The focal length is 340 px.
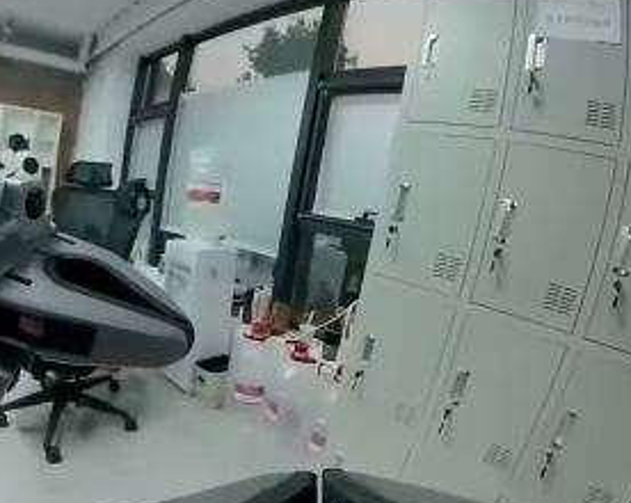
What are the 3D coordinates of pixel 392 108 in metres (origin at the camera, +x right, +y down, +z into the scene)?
(0.421, -0.802, 1.874)

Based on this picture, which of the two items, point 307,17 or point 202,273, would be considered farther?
point 307,17

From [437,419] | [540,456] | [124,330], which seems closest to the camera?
[124,330]

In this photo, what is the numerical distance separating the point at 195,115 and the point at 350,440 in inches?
118.64

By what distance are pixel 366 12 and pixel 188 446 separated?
8.693 ft

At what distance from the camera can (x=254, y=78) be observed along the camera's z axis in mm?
2587

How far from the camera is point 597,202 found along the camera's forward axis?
68.4 centimetres

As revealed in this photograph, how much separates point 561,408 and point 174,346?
3.046ft

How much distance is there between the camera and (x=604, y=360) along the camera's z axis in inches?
25.56

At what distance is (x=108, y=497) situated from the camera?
39.95 inches

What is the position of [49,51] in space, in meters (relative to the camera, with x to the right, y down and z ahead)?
(-3.331, -2.648, 3.554)

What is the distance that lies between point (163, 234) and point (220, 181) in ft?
5.680

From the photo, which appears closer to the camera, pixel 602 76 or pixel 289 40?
pixel 602 76

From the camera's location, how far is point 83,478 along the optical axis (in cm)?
106.6

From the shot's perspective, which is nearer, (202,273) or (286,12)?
(202,273)

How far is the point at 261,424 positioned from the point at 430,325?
3.700 ft

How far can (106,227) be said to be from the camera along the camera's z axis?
2.098 meters

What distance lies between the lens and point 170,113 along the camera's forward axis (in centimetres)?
320.5

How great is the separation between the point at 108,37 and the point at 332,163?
3.566m

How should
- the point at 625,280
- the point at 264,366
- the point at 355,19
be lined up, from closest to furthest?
1. the point at 625,280
2. the point at 264,366
3. the point at 355,19

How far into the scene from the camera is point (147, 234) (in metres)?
3.382

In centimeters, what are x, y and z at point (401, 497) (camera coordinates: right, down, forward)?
(2.4, 6.7, 7.9)

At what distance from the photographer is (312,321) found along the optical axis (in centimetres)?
217.5
